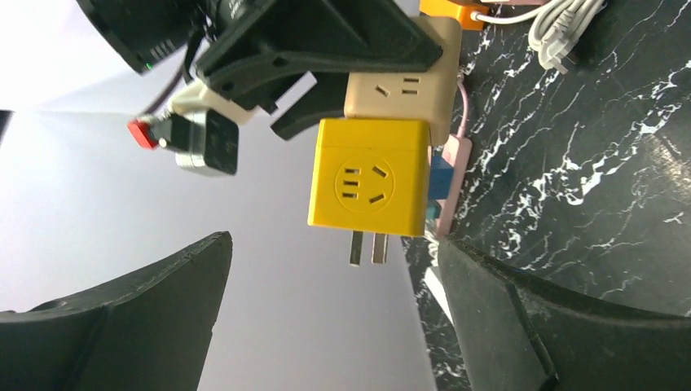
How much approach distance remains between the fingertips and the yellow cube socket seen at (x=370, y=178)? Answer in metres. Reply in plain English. Looking down the gripper's axis, the fingertips are behind the yellow cube socket seen at (x=370, y=178) by 0.040m.
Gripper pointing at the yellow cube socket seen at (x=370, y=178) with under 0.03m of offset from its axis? yes
